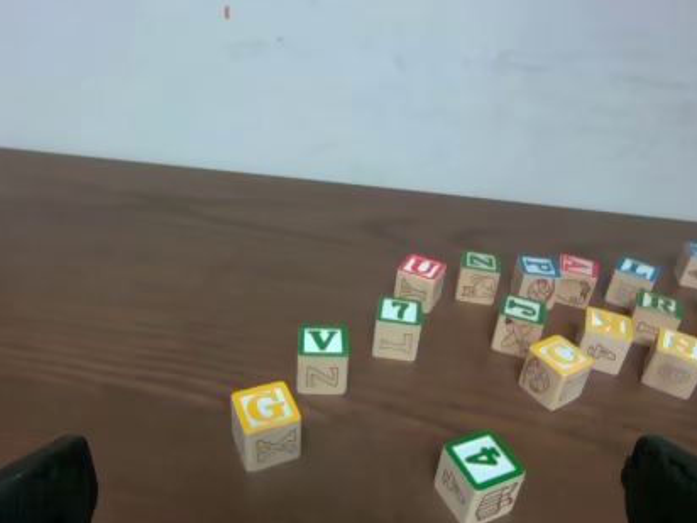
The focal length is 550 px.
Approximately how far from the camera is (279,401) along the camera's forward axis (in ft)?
0.953

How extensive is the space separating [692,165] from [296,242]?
0.428 metres

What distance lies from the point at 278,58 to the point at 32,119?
30.2 cm

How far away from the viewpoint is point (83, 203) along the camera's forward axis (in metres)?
0.540

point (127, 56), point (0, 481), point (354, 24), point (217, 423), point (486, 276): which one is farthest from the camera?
point (127, 56)

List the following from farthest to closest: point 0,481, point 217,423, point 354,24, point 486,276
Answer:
point 354,24
point 486,276
point 217,423
point 0,481

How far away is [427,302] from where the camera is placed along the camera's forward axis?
0.415 m

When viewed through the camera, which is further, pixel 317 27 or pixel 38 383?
pixel 317 27

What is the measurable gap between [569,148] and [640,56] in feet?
0.348

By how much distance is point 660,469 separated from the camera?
84mm

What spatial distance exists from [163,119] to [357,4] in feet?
0.816

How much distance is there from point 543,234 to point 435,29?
9.03 inches

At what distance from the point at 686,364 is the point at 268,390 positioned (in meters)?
0.264

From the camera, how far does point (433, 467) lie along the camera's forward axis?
0.297 m

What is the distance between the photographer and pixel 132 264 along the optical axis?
1.485 ft

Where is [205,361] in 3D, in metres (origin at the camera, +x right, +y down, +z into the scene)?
(-0.093, 0.065, 0.359)

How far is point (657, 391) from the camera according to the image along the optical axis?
360mm

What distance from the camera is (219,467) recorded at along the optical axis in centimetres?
28.9

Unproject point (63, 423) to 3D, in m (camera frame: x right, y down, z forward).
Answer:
(-0.160, 0.091, 0.307)

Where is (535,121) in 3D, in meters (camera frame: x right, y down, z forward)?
(0.195, -0.146, 0.573)

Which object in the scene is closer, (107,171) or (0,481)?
(0,481)

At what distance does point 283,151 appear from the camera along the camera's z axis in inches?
24.47
